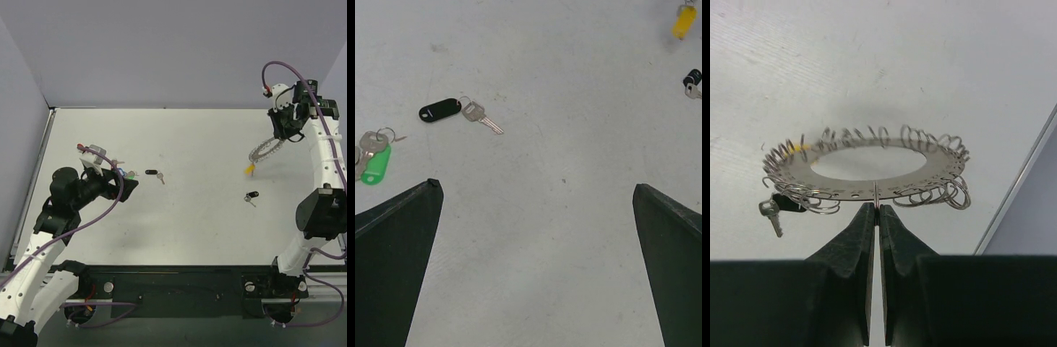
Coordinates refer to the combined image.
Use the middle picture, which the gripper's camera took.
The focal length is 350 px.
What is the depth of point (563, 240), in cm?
37.8
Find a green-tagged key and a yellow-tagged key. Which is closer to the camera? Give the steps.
Green-tagged key: pixel (378, 165), depth ≈ 34.5 cm
Yellow-tagged key: pixel (684, 20), depth ≈ 55.3 cm
Compare the depths: 34.5 < 55.3
Closer to the camera: green-tagged key
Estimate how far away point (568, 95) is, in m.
0.461
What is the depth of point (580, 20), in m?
0.526
